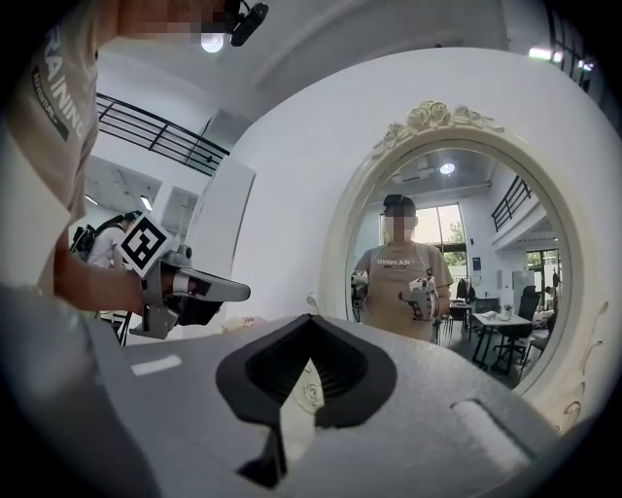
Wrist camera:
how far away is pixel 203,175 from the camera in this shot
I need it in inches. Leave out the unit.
96.0

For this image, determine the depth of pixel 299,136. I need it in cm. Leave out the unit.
66.6

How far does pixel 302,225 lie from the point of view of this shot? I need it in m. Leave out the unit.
0.471

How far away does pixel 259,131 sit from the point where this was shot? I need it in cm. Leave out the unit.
139.5

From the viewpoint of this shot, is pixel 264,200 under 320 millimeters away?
no

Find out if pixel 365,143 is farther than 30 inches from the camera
no

